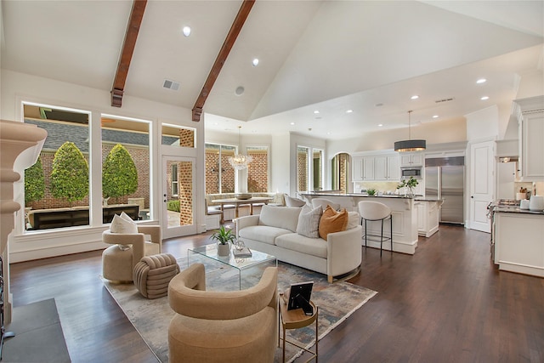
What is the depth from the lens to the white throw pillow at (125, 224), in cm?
350.6
